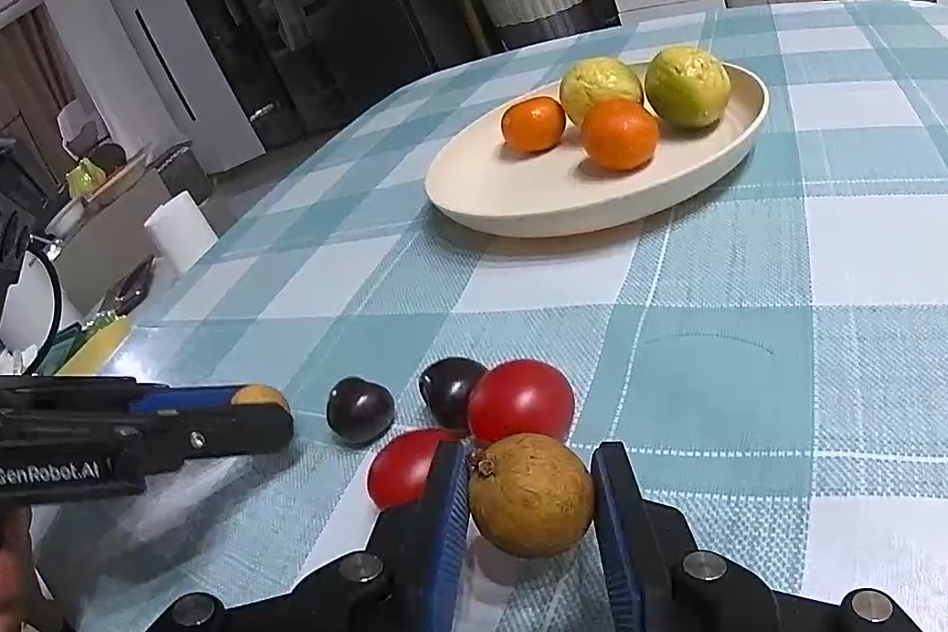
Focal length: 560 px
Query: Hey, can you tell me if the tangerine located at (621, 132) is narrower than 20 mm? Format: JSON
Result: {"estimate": false}
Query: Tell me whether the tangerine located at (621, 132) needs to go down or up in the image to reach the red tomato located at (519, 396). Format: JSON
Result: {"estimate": "down"}
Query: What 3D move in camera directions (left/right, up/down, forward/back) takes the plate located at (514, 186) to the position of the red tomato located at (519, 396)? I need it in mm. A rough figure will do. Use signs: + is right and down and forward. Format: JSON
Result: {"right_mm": 6, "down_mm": 101, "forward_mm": -160}
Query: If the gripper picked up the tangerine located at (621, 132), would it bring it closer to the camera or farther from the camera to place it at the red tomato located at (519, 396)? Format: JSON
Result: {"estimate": "closer"}
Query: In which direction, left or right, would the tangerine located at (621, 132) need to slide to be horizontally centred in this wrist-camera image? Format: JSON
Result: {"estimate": "left"}
